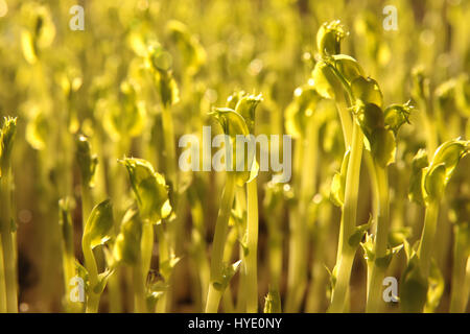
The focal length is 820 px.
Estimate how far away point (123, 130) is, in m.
0.244
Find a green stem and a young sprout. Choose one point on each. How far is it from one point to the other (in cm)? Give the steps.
Green stem: at (348, 222), depth ~ 18.9 cm
Young sprout: at (342, 91), depth ~ 19.3 cm
Gap in the image plane ~ 3.1 cm
Depth gap = 19.3 - 18.9 = 0.4 cm
Total distance = sqrt(gap in the image plane**2 + depth gap**2) = sqrt(3.1**2 + 0.4**2) = 3.1 cm
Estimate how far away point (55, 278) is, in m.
0.279
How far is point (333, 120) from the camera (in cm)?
24.9
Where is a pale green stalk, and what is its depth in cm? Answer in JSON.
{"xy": [302, 218], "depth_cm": 25.3}
